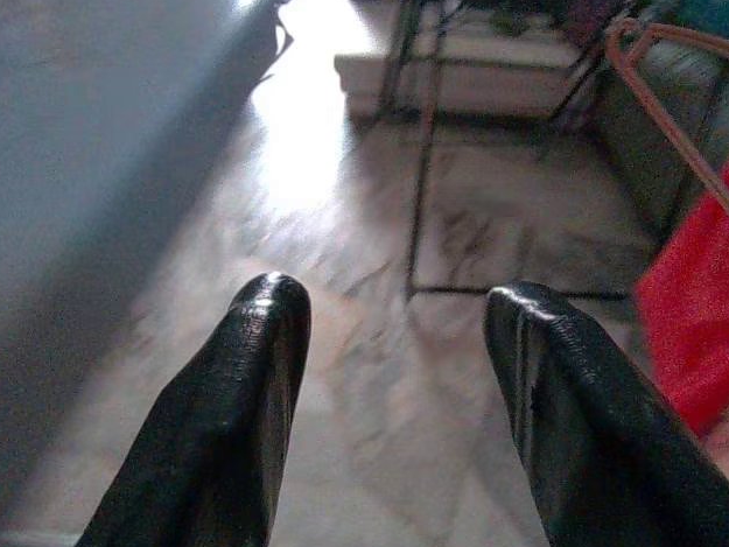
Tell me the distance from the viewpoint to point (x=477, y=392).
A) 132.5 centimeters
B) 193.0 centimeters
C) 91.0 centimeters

C)

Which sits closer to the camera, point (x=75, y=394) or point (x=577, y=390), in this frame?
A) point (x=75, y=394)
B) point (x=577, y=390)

B)

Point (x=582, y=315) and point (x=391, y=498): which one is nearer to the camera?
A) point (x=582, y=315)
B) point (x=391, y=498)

A)

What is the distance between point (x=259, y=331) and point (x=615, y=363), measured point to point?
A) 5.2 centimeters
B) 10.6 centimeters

A)

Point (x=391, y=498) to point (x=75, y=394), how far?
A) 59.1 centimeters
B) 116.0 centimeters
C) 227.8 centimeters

A)

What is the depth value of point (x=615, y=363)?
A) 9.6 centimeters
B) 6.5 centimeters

B)

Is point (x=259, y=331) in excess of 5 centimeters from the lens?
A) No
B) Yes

B)

